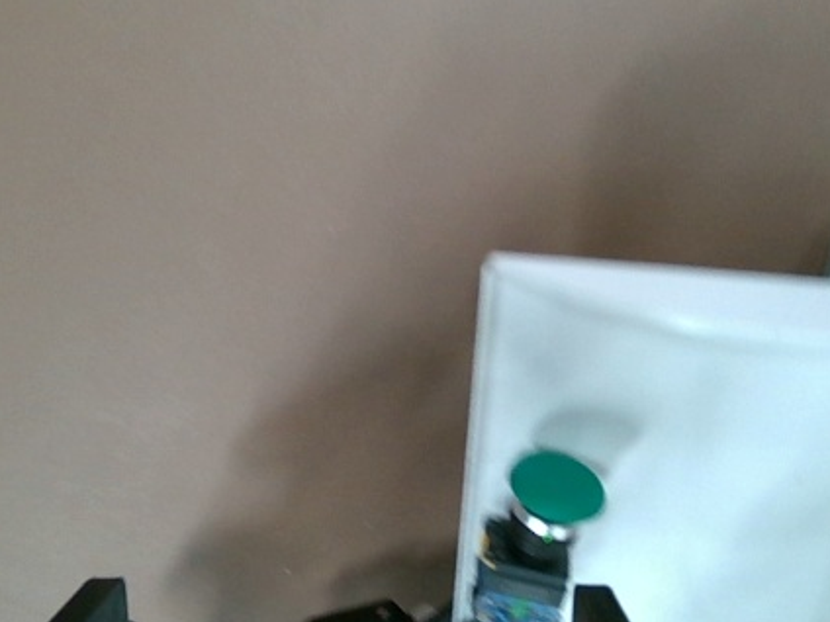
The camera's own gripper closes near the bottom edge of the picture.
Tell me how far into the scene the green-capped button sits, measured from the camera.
290 mm

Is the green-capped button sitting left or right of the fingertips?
Right

